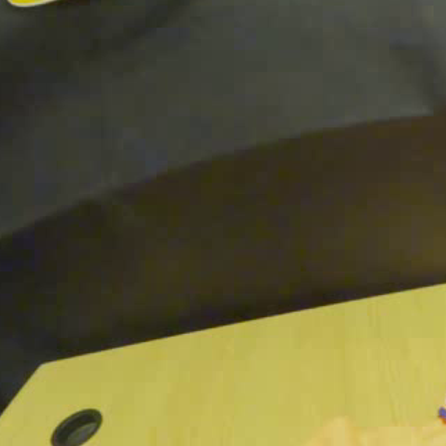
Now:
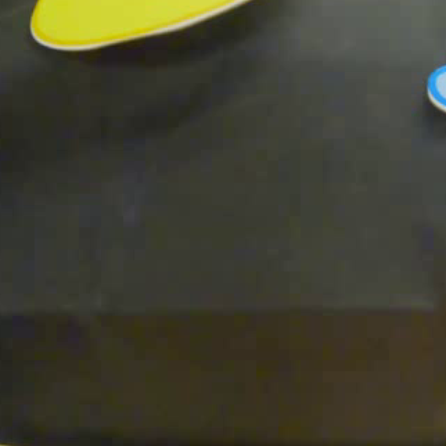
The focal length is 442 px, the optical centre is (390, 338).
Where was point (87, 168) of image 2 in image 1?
[86, 76]
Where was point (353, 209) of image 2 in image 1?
[331, 47]
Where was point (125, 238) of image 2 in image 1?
[130, 121]
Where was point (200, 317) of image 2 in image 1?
[210, 172]
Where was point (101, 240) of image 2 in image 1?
[109, 129]
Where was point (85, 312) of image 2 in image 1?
[103, 198]
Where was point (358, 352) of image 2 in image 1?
[367, 175]
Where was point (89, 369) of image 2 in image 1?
[115, 253]
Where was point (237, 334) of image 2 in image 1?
[248, 179]
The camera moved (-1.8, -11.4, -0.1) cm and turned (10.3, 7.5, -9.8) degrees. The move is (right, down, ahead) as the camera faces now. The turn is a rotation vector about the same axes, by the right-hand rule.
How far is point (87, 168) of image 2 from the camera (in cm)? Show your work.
Same point in image 1: (86, 76)
Lens distortion: too large to triangulate
Depth by eye ≈ 28.1 cm
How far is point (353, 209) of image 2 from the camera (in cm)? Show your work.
Same point in image 1: (331, 47)
Lens distortion: too large to triangulate
Depth by eye ≈ 33.4 cm
